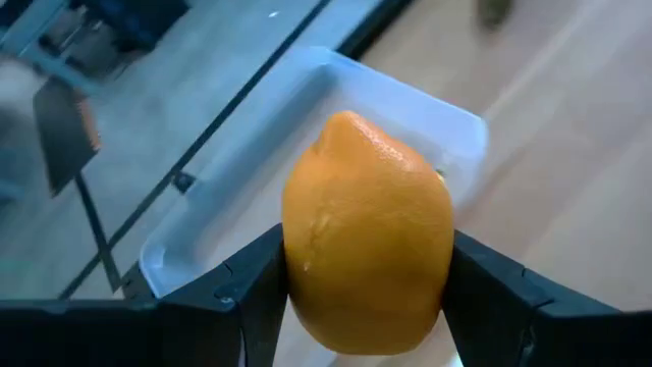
<question>Guess how far the orange lemon located at column 368, row 234 is from the lens. (Unit: centimeters) Format: JSON</question>
<answer>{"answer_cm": 8.0}</answer>
<question>Between the spot at column 33, row 97 and the spot at column 318, row 270, which is at greater depth? Format: JSON</question>
<answer>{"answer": "spot at column 33, row 97"}</answer>
<question>Can you see whether the spot at column 480, row 254 or the spot at column 485, row 144 is farther from the camera? Format: JSON</question>
<answer>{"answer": "spot at column 485, row 144"}</answer>
<question>Which is nearest the camera out of the spot at column 417, row 182 and the spot at column 440, row 29? Format: JSON</question>
<answer>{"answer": "spot at column 417, row 182"}</answer>
<question>What's the z-distance of the spot at column 66, row 224 from the camera in centimeters? Format: JSON</question>
<answer>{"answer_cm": 207.6}</answer>
<question>How far do you reckon the orange lemon located at column 368, row 234 is from the spot at column 417, row 182 in centimeters? Format: JSON</question>
<answer>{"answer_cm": 1.8}</answer>
